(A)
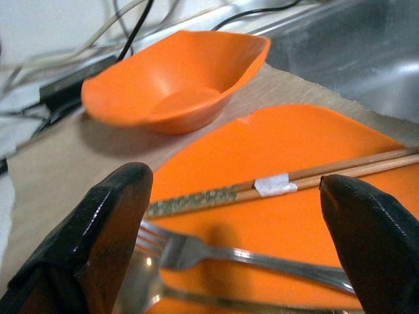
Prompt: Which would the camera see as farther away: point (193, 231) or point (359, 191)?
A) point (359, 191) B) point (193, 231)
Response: B

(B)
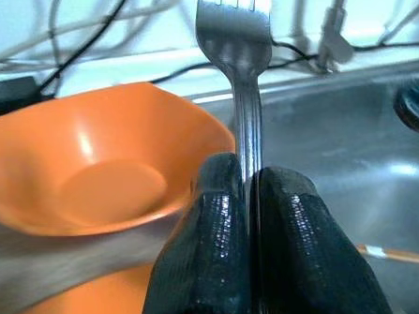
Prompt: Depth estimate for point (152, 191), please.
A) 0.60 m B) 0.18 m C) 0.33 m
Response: C

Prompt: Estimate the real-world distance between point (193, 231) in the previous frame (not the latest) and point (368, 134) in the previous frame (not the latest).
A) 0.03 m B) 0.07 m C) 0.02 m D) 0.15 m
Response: D

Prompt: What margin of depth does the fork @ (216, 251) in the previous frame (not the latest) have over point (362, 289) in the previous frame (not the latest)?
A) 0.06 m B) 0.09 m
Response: B

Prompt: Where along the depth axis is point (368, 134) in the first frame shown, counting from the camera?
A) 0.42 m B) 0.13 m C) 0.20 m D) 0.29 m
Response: C

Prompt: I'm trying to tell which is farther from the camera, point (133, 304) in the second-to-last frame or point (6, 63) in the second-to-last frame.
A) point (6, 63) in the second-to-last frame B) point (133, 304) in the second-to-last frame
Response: A

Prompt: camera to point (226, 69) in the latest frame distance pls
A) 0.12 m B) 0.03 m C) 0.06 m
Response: A

